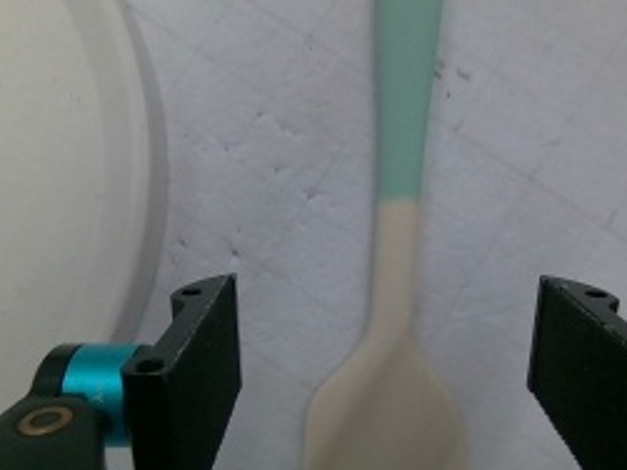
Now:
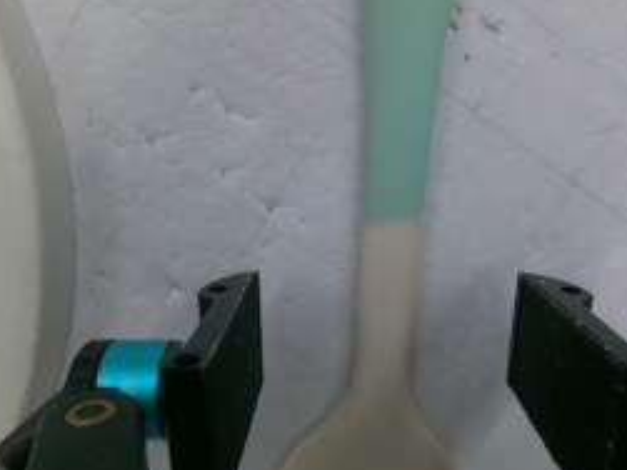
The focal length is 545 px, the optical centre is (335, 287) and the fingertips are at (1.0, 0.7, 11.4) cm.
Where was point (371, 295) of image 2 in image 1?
[383, 260]
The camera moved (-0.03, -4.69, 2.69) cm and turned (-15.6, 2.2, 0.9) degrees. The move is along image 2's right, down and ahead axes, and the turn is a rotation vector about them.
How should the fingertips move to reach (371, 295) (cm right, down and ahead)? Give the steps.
Match in image 1: (383, 260)
Lens distortion: small
With the camera's turn undone = (383, 260) rotated by (15.6, -2.2, -0.9) degrees = (362, 105)
Disparity in y = 105 - 295 = -190 px
Pixels from centre = 105 - 287 = -182 px
Depth = (focal length * move down - pixels from centre * move ahead) / disparity = (545 * (-4.69) - (-182) * 2.69) / (-190) = (-2556.05 - (-489.58)) / (-190) = -2066.47 / (-190) = 10.9 cm
Right of the camera = (x - centre x) * depth / focal length = (371 - 335) * 10.9 / 545 = 0.7 cm
Down from the camera = (y - centre y) * depth / focal length = (295 - 287) * 10.9 / 545 = 0.2 cm
From the fingertips = (right, down, depth) - fingertips = (0.7, 0.2, 10.9) - (1.0, 0.7, 11.4) = (-0.3, -0.5, -0.5) cm
If I closed now, would that point be between the fingertips? yes
